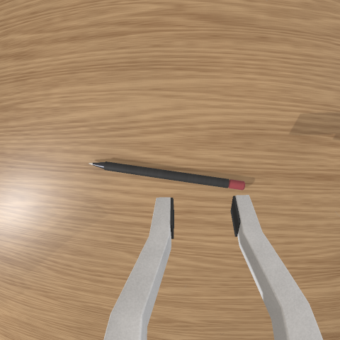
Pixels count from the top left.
Hey, is the pen within 100 mm of your fingertips right now? Reply YES or NO. -> YES
